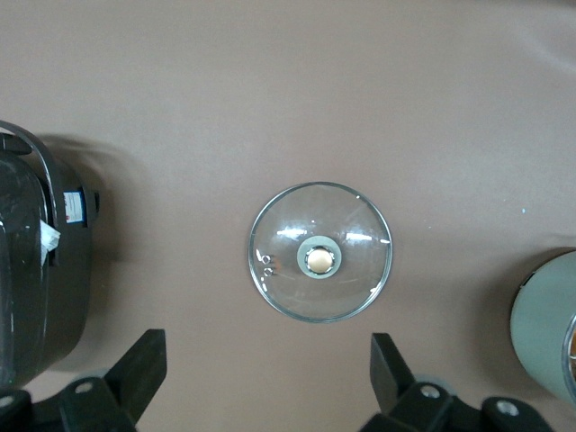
In this image, the depth of the pot located at <545, 332> is roughly 48.7 cm.
The surface at <339, 153> and the pot located at <545, 332> are 39.8 cm apart.
Judging by eye, the surface at <203, 346> is 61.4 cm from the camera.
The estimated depth of the surface at <99, 236> from the camera is 60.5 cm.
The surface at <365, 224> has a depth from the camera of 58.8 cm.
The surface at <82, 398> sits 9.9 cm from the camera.
